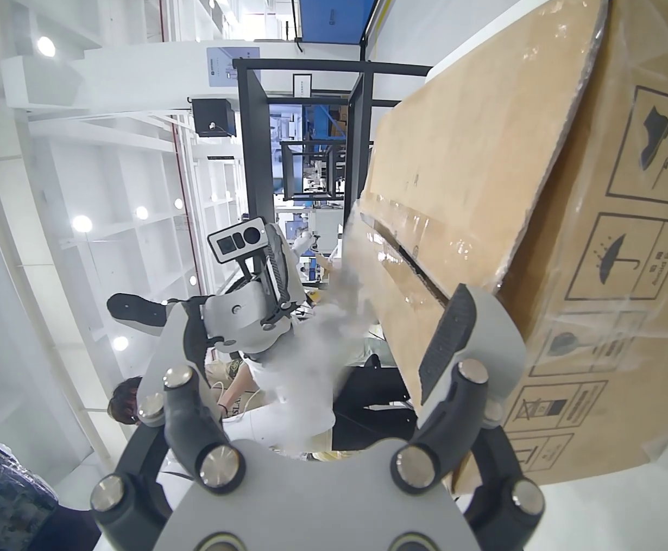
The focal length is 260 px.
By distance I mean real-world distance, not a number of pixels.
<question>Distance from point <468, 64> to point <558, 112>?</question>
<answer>3.0 inches</answer>
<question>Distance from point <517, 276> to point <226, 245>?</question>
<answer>10.2 inches</answer>
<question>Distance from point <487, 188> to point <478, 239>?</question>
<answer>0.8 inches</answer>
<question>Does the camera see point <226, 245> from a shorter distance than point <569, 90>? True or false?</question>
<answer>false</answer>
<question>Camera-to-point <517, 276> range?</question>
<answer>4.1 inches</answer>
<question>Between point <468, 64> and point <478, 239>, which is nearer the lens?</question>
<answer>point <478, 239></answer>
